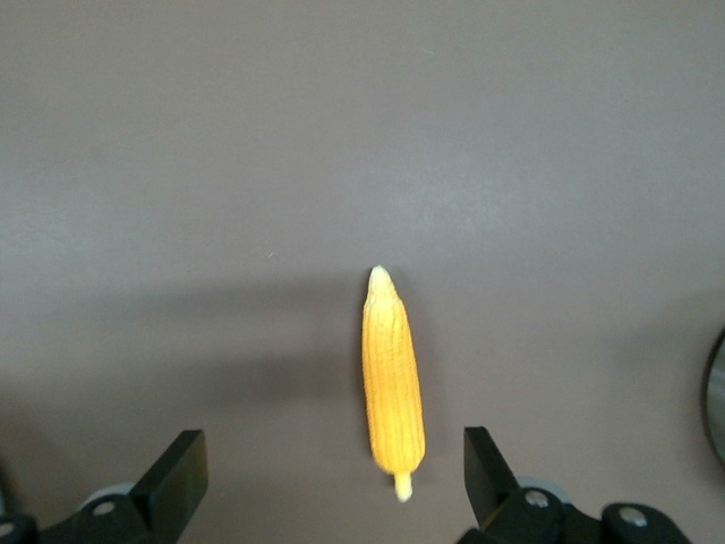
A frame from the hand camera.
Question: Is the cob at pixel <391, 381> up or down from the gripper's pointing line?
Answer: down

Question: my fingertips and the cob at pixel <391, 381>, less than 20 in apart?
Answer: yep

